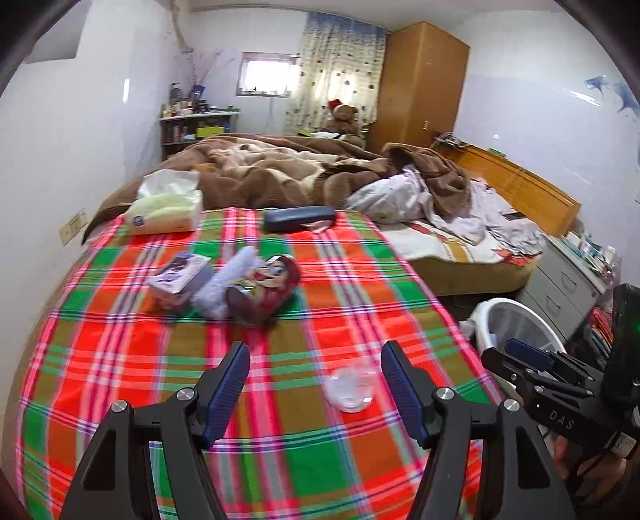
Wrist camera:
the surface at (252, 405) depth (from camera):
19 centimetres
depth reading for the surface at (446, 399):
7 centimetres
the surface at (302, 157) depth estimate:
104 centimetres
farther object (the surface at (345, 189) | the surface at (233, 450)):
the surface at (345, 189)
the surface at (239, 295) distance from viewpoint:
23 centimetres
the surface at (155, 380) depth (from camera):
18 centimetres
